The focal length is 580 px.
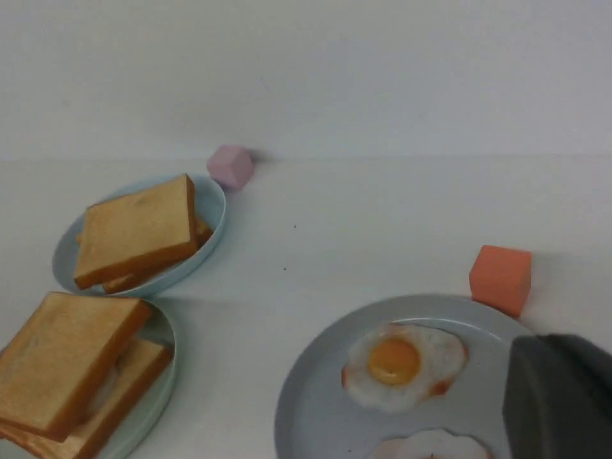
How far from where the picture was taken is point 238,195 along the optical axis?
637 mm

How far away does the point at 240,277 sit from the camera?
0.532 meters

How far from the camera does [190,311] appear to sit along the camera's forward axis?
0.517 m

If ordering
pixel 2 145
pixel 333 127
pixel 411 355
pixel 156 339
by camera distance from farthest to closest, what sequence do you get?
pixel 2 145, pixel 333 127, pixel 156 339, pixel 411 355

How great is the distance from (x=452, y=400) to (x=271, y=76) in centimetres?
36.5

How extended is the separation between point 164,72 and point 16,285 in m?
0.275

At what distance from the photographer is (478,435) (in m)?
0.355

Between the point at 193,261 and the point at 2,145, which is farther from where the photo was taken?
the point at 2,145

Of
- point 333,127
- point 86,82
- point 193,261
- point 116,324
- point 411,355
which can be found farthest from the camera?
point 86,82

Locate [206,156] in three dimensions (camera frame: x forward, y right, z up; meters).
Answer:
(0.706, -0.120, 0.088)

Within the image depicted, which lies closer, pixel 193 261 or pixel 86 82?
pixel 193 261

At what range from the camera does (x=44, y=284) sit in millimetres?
607

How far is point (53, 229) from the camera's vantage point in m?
0.685

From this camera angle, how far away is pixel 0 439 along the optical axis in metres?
0.461

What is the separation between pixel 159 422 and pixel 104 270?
17.3 cm

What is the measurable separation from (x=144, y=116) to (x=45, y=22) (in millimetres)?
138

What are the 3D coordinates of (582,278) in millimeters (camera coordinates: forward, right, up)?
(428, 206, -36)

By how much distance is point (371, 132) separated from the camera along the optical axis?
0.596 m

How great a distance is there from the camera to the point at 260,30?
55.4 centimetres

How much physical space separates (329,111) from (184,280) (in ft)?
0.736

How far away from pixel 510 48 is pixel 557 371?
45.8 centimetres

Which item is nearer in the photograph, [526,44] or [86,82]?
[526,44]

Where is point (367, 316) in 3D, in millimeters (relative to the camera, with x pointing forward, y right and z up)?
(438, 47, -66)
